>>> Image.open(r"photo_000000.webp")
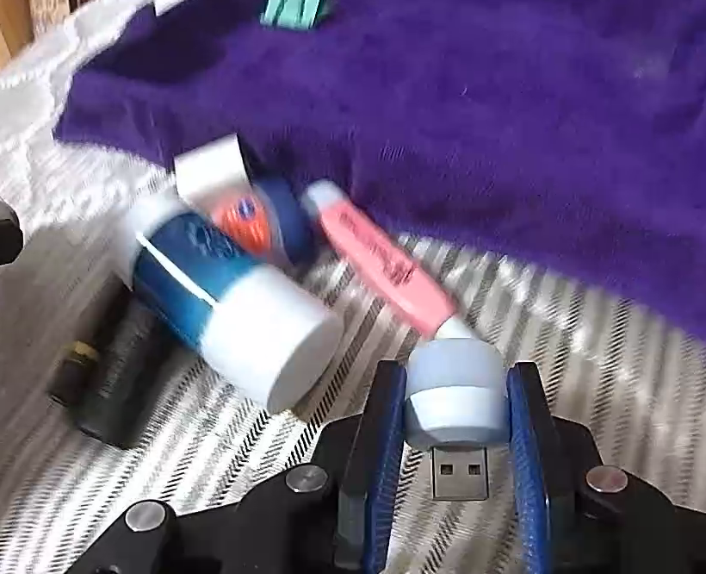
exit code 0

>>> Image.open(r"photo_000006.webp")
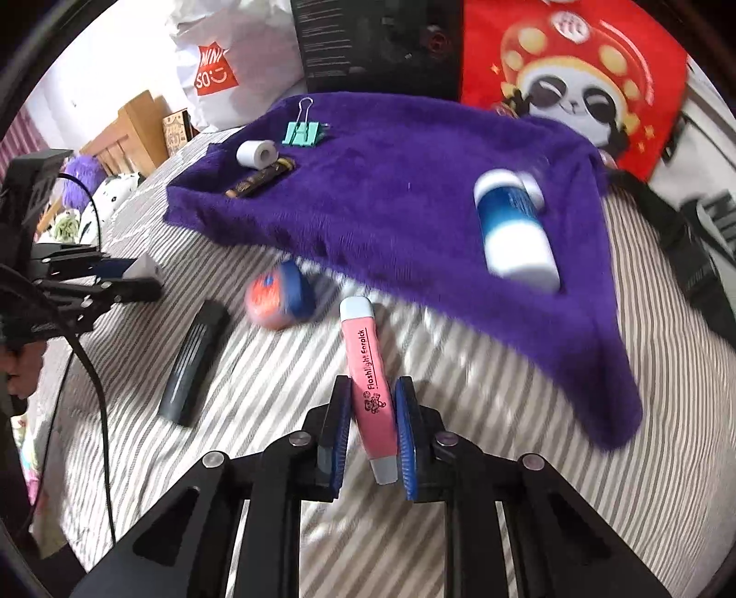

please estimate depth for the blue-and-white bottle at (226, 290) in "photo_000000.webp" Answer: 14.5 centimeters
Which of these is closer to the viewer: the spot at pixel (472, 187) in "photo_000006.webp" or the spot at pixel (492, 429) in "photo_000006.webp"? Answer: the spot at pixel (492, 429) in "photo_000006.webp"
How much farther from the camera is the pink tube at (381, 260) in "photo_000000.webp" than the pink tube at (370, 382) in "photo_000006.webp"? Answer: 5.9 centimeters
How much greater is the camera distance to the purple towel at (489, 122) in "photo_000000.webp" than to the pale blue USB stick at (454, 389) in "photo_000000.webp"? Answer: 11.9 centimeters
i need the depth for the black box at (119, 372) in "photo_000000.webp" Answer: 16.6 centimeters
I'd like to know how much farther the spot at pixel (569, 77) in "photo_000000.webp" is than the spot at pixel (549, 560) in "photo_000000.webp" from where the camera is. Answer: 17.5 centimeters
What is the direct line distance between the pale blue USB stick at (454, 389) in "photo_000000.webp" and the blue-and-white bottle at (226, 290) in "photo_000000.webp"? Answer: 7.0 centimeters
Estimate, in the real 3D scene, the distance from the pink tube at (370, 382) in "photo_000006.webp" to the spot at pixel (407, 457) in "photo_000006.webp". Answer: 4.6 centimeters
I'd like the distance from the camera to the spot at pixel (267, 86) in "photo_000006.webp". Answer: 27.3 centimeters
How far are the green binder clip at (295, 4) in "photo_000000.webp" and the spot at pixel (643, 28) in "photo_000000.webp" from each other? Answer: 21.7 centimeters
